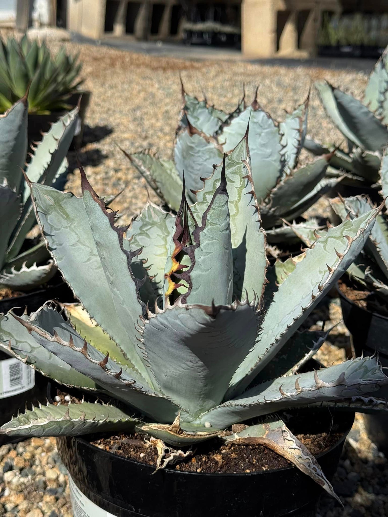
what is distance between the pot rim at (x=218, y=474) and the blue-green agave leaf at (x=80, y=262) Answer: approx. 0.260 metres
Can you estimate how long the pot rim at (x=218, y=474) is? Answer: approx. 0.282 metres
